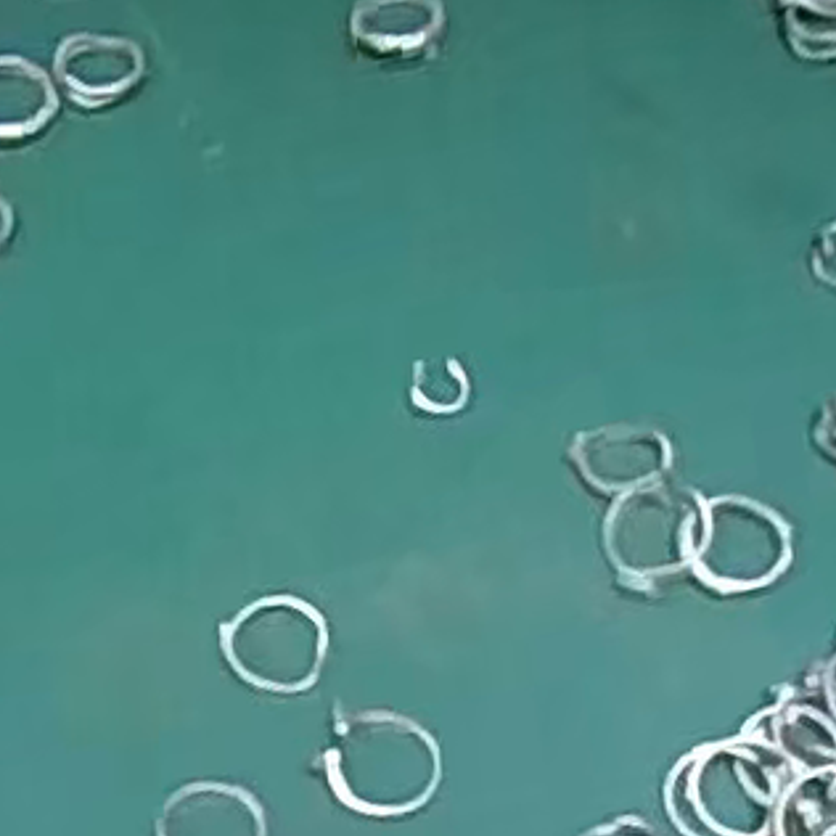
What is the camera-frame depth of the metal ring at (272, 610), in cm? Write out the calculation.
Opposite edges: (217, 644), (330, 644)
Physical size across the view: about 2.2 cm
Size in pixels = 330 - 217 = 113 px
Focal length: about 1870 px
Depth = focal length * physical size / size in pixels = 1870 * 2.2 / 113 = 36.4 cm
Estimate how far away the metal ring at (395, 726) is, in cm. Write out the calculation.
Opposite edges: (311, 764), (444, 765)
Physical size across the view: about 2.5 cm
Size in pixels = sqrt((444 - 311)^2 + (765 - 764)^2) = 133 px
Depth = focal length * physical size / size in pixels = 1870 * 2.5 / 133 = 35.2 cm
